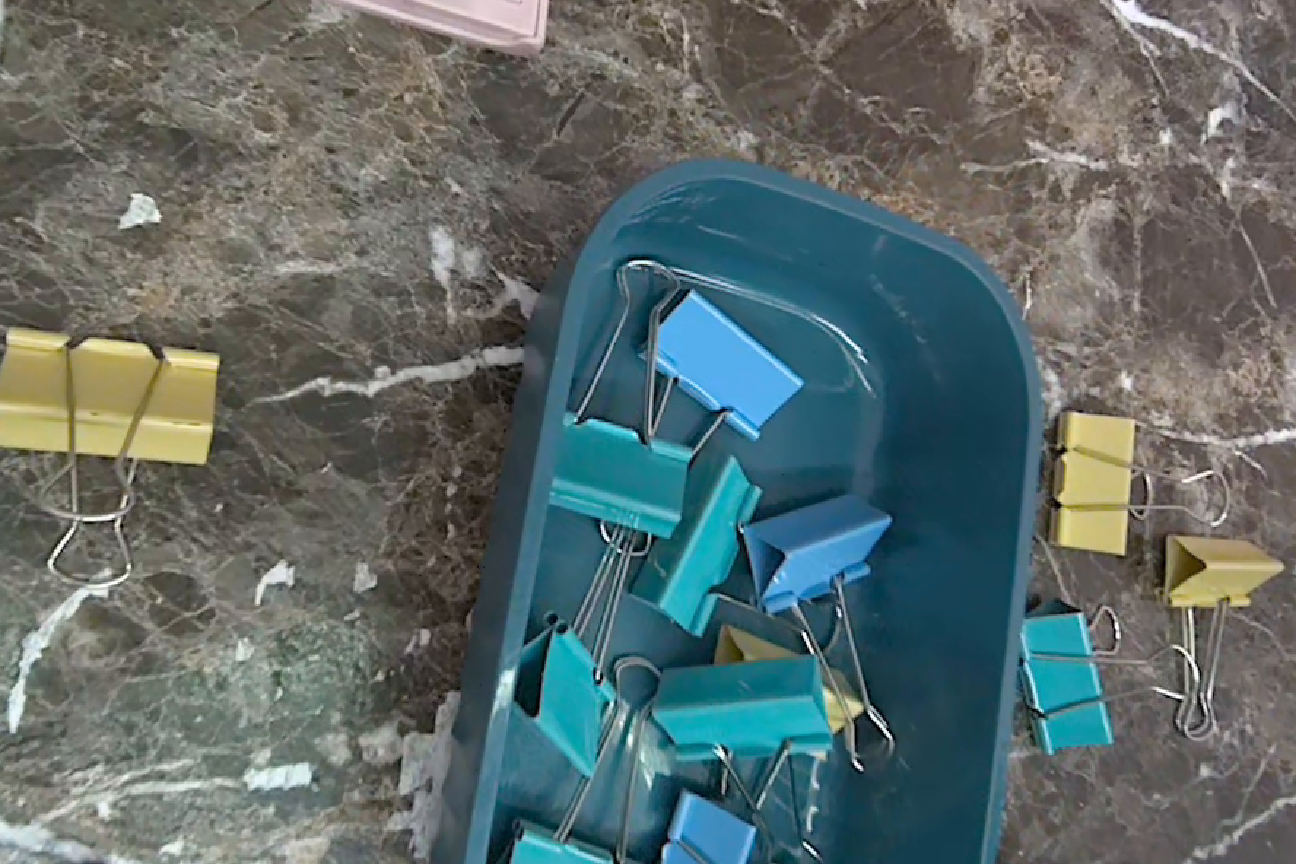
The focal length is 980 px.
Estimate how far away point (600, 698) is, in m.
0.294
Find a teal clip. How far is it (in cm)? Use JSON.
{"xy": [682, 574], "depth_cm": 30.6}
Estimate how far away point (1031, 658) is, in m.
0.374
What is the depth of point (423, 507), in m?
0.293
